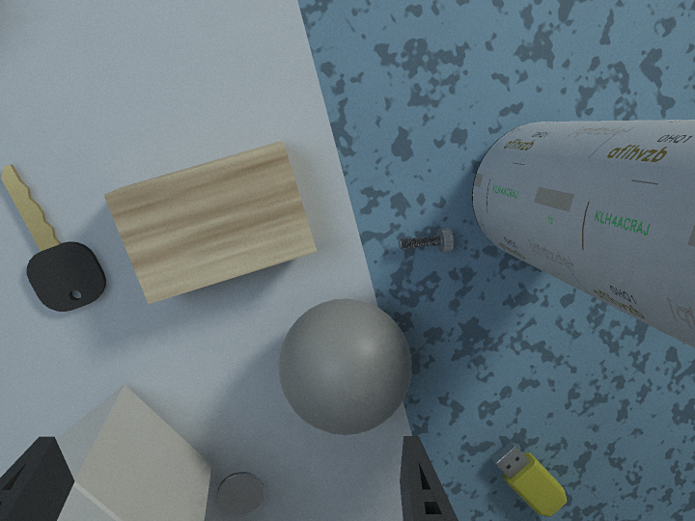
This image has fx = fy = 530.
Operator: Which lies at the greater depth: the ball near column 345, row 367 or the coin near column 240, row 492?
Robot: The coin.
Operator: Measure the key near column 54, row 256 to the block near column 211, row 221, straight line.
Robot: About 0.061 m.
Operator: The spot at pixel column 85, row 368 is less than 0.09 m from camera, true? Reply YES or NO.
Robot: NO.
